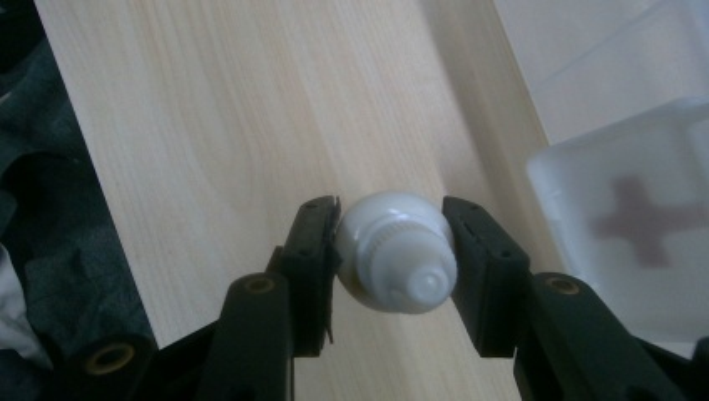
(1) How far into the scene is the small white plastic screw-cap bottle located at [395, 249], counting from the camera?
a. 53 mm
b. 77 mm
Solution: b
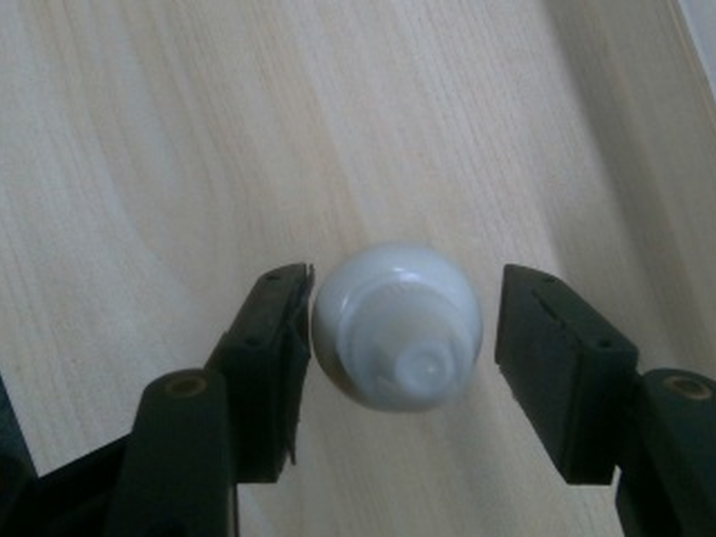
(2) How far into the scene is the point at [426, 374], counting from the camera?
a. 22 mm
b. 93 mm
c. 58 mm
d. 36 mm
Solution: b
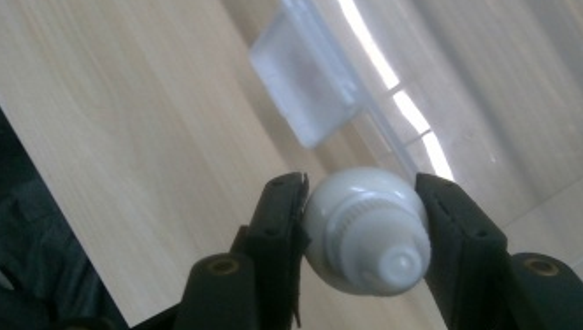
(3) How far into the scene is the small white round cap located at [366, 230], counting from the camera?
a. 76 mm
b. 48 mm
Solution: a
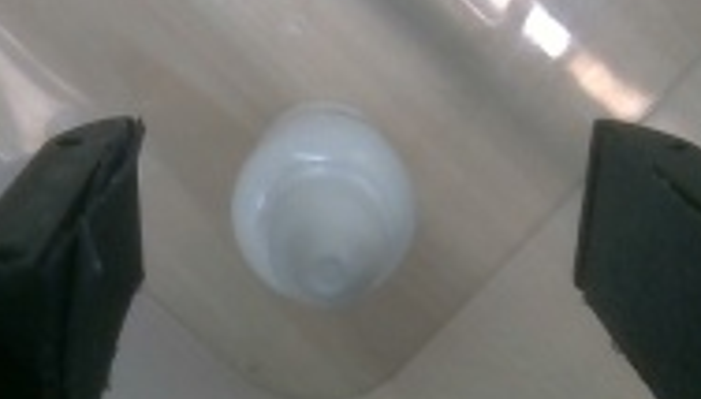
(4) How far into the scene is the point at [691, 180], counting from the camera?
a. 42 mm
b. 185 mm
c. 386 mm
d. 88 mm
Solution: d
